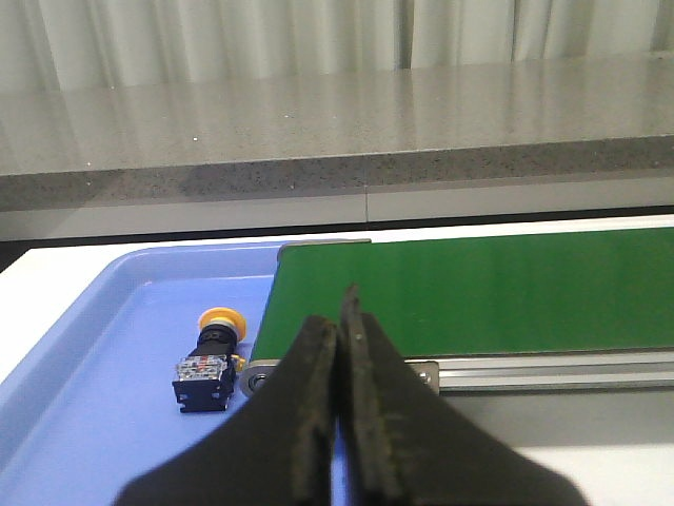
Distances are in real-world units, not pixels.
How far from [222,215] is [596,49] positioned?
0.960 metres

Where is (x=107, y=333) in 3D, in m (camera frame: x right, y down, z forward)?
(-0.204, 0.092, 0.461)

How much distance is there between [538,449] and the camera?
12.14 inches

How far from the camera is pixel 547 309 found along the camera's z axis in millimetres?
332

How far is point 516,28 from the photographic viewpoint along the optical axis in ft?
3.631

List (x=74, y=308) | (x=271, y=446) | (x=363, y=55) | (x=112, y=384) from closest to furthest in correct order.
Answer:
(x=271, y=446) < (x=112, y=384) < (x=74, y=308) < (x=363, y=55)

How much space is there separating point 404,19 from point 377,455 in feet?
3.774

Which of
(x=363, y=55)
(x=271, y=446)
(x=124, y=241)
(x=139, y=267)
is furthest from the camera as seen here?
(x=363, y=55)

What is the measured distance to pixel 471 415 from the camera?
1.100 feet

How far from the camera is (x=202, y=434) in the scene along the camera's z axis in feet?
1.124

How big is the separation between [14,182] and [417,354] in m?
0.534

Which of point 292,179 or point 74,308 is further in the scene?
point 292,179

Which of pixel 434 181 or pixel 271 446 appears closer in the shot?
pixel 271 446

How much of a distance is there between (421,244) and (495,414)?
14.7cm

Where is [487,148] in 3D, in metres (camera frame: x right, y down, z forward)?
(0.164, -0.090, 0.570)

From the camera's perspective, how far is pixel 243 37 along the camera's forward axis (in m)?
1.137

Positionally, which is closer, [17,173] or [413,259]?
[413,259]

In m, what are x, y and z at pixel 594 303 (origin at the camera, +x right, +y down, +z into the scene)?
(0.164, 0.047, 0.333)

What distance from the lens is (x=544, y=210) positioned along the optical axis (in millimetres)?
605

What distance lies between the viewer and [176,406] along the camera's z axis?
37.0 centimetres

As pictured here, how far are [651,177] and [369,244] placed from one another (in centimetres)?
36.0

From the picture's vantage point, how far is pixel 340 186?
23.55 inches

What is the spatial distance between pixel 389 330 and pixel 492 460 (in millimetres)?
264
